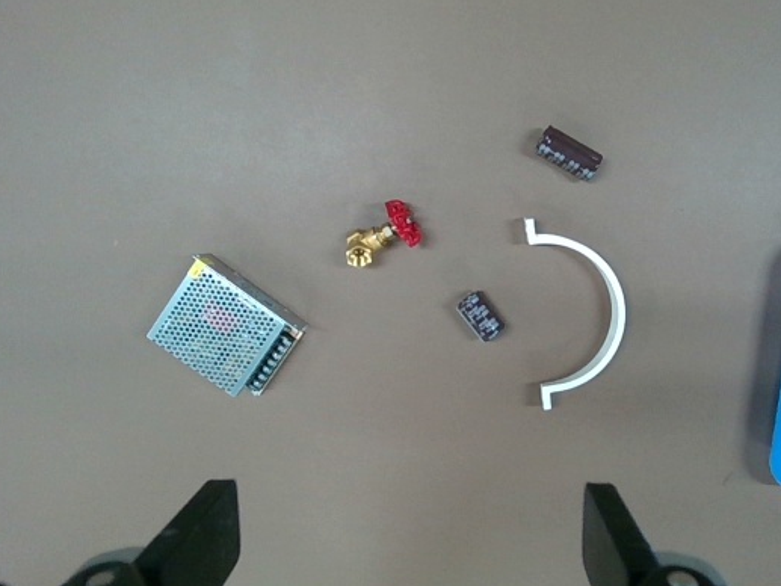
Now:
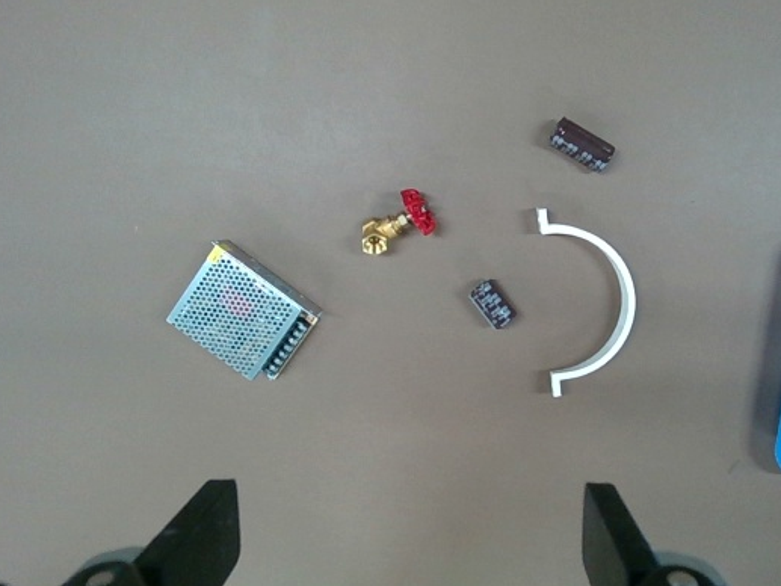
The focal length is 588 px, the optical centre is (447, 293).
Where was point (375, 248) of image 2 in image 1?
[360, 260]
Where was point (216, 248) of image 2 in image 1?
[197, 262]
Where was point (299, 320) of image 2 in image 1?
[283, 335]
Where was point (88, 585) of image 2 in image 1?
on the gripper
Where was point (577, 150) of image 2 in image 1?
[564, 158]
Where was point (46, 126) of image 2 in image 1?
[22, 139]
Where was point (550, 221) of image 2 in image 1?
[538, 231]
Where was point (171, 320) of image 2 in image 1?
[151, 337]
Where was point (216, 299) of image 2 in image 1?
[198, 314]
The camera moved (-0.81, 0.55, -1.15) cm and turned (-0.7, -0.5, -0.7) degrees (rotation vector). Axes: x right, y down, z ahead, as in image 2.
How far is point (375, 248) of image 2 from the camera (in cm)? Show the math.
Same point in image 1: (360, 260)
Lens distortion: small
Corrected for the turn = (360, 260) rotated by (0.7, 0.5, 0.7) degrees = (366, 252)
Parallax in x = 366 − 375 = -9 px, too small to triangulate
Depth ≈ 59.3 cm
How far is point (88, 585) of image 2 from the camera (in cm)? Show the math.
Same point in image 1: it moves with the camera, so can't triangulate
Depth ≈ 10.2 cm
